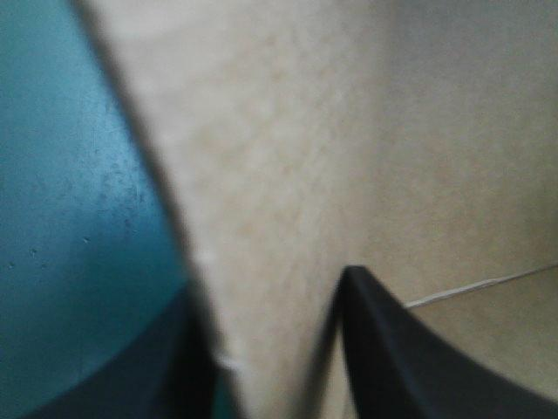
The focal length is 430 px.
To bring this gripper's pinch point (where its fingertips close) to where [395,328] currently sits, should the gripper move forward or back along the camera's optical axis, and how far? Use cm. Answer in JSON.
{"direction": "back", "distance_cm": 3.6}

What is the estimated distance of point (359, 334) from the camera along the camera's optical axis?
0.098m

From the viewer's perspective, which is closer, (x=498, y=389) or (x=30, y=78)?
(x=498, y=389)

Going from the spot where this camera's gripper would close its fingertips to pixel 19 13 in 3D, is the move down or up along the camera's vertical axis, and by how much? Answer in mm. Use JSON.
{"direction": "up", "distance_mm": 150}

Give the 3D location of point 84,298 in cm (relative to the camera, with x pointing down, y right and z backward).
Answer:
(6.9, -12.0, -27.4)

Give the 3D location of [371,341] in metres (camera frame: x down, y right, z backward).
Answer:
(0.031, 0.020, -0.088)

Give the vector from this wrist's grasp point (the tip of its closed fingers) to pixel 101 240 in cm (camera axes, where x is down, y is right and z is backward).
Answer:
(0.3, -11.6, -16.5)

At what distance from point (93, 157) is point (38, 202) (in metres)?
0.045

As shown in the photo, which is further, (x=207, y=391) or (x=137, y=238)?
(x=137, y=238)

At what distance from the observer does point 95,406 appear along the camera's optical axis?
0.062 metres

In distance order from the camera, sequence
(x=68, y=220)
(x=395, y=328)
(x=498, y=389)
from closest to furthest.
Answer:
(x=498, y=389) < (x=395, y=328) < (x=68, y=220)

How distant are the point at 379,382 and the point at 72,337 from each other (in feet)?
0.783

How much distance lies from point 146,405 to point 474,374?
0.164 feet

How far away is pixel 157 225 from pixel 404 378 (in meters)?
0.256

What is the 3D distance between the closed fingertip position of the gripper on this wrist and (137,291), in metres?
0.195

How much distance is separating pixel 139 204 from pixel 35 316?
3.59 inches

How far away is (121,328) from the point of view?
278 millimetres

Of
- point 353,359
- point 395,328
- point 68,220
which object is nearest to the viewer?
point 395,328

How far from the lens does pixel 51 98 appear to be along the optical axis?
0.292m

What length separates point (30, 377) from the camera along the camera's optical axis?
253mm

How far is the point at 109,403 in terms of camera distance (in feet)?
0.205

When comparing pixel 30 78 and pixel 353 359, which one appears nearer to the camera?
pixel 353 359

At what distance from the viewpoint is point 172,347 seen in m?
0.080

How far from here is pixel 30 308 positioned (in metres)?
0.261

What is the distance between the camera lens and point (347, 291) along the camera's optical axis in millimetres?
108

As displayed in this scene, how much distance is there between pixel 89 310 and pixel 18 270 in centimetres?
4.8

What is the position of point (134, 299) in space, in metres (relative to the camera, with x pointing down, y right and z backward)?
(0.074, -0.093, -0.286)
